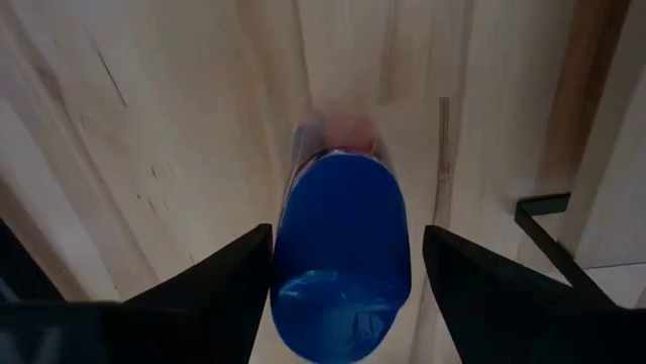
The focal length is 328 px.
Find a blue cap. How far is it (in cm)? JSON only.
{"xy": [343, 264], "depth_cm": 8.4}
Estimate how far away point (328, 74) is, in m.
0.14
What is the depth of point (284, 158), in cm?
16.2
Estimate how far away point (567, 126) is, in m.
0.16
